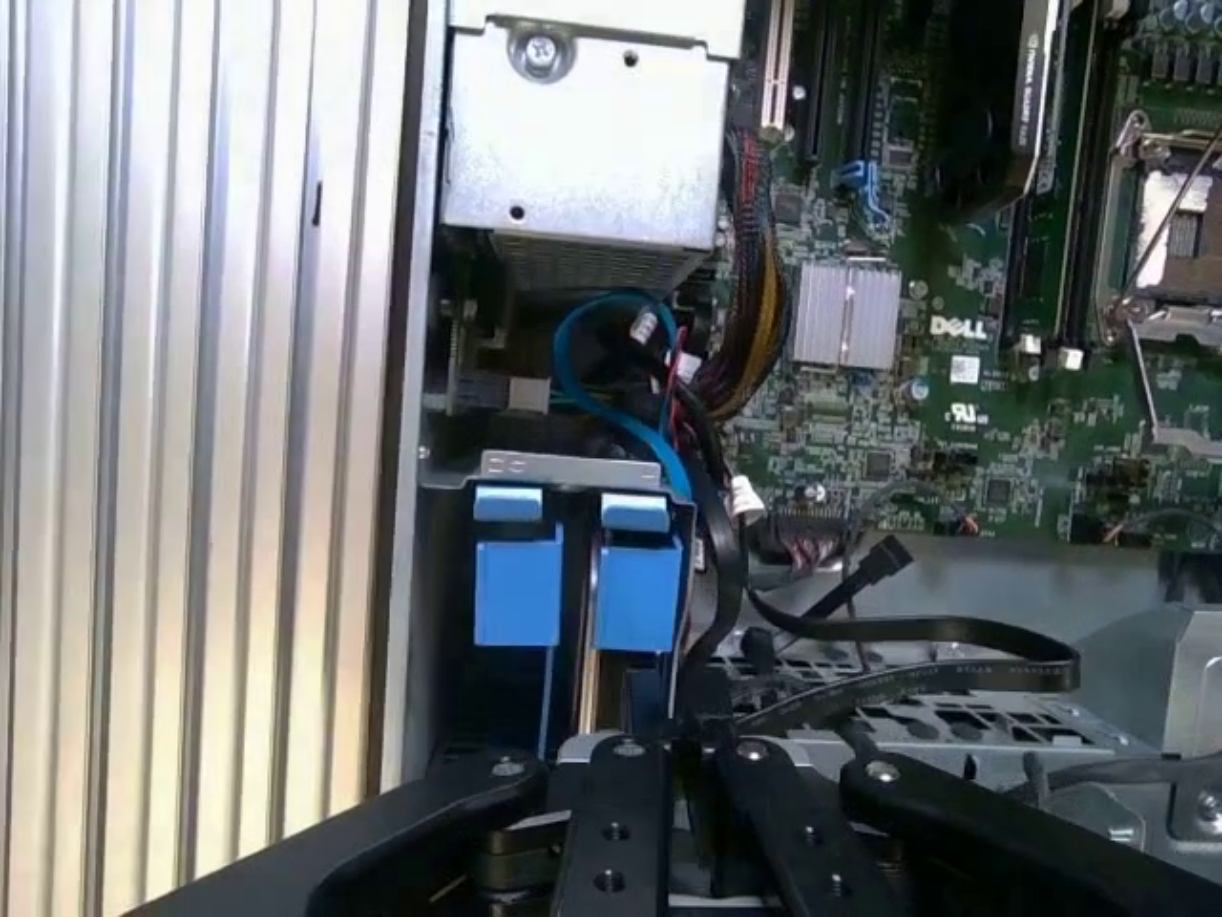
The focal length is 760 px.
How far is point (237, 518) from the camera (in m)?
0.33
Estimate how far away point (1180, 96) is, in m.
0.32
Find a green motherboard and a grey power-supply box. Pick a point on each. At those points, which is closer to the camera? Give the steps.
Green motherboard: pixel (955, 383), depth ≈ 32.9 cm
Grey power-supply box: pixel (583, 125), depth ≈ 16.8 cm
Comparison: 16.8 < 32.9
Answer: grey power-supply box
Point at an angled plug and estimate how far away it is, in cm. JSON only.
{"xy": [883, 558], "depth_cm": 30.6}
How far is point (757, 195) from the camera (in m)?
0.24
